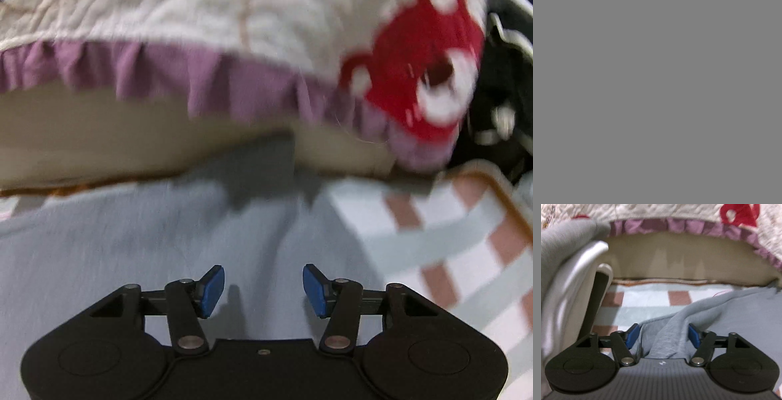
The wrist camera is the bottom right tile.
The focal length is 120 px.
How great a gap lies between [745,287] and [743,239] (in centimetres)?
23.1

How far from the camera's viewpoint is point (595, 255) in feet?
0.516

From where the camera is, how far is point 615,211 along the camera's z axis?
24.4cm

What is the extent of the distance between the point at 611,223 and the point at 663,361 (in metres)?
0.355

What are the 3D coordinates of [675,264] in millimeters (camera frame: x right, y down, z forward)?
(46, -127, 395)

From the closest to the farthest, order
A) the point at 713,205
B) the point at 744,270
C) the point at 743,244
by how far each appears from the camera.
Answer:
the point at 713,205
the point at 743,244
the point at 744,270

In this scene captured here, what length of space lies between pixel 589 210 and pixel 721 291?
20.60 inches

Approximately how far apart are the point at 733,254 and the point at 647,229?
12.41 inches

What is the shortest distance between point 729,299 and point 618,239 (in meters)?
0.396

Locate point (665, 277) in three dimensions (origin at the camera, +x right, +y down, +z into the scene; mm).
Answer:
(15, -88, 427)

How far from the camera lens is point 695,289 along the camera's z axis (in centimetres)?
39.6

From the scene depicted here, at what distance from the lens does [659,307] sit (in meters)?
0.331

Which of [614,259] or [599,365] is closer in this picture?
[599,365]

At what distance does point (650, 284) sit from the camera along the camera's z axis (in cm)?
40.1

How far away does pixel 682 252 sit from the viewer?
36.4 centimetres

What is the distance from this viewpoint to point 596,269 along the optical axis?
24.2 centimetres

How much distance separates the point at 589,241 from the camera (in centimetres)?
15.9

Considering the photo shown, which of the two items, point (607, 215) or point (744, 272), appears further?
point (744, 272)

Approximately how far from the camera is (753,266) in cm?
38.4

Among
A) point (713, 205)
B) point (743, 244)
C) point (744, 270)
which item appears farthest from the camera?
point (744, 270)

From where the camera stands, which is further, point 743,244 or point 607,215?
point 743,244

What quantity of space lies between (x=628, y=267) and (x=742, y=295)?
41.9 cm

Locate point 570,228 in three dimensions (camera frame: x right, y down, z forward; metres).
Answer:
(-0.118, -0.093, 0.097)
